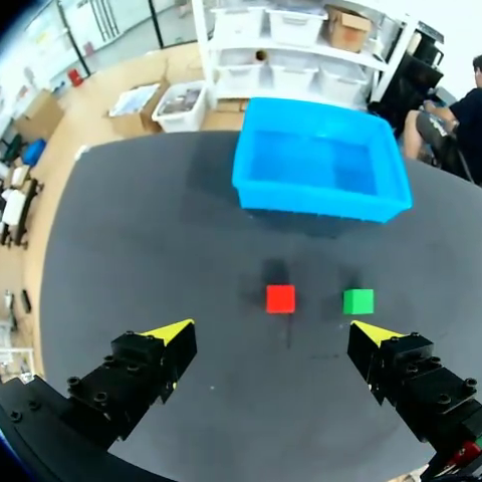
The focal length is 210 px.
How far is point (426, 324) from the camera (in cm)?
25.8
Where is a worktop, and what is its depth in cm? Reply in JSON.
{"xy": [144, 252], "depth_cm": 25.8}
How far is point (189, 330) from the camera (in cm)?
10.0
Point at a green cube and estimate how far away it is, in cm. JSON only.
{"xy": [358, 299], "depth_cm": 23.6}
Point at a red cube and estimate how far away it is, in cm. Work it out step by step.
Position in the image: (280, 297)
Endpoints: (266, 299), (295, 299)
Apparent span = 295 - 266 = 29 px
Real span ≈ 3.3 cm
Depth = focal length × real span / apparent span = 210 × 3.3 / 29 = 23.9 cm
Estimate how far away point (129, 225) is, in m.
0.266
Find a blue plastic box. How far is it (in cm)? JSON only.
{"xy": [313, 206], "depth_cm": 26.7}
